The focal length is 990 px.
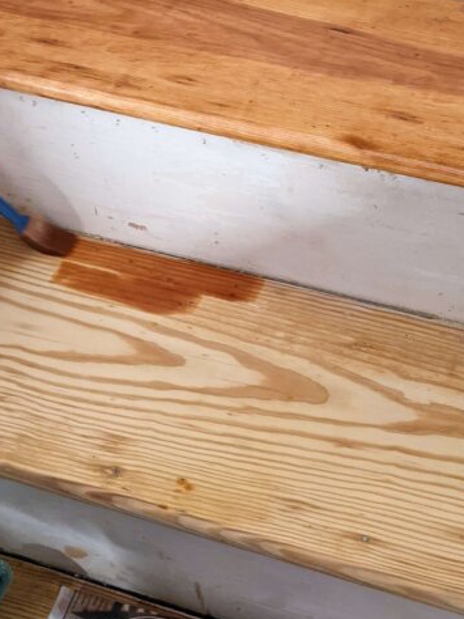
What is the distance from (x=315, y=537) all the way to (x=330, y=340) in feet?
0.59

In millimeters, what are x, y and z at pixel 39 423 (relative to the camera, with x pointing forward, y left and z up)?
(860, 159, -93)

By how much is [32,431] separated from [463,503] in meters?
0.36

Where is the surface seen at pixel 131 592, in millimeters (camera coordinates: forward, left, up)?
(1050, 99, -281)

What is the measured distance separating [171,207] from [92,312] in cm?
12

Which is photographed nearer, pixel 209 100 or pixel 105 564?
pixel 209 100

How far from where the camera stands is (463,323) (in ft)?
2.90

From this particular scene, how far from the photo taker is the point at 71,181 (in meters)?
0.93

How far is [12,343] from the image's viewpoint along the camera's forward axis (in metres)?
0.91

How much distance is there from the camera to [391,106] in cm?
78

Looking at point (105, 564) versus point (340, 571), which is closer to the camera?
point (340, 571)

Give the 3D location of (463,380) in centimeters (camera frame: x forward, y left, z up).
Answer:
(85, -20, -6)

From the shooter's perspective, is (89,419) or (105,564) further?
(105,564)

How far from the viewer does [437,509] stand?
785 millimetres

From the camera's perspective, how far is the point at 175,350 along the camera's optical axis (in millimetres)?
888

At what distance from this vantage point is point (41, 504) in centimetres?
96

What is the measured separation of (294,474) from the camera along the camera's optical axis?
0.81 m

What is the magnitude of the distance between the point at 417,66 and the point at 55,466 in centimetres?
45

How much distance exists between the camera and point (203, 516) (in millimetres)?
796

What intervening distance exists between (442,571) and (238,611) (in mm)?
299

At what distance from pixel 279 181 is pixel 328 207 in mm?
47
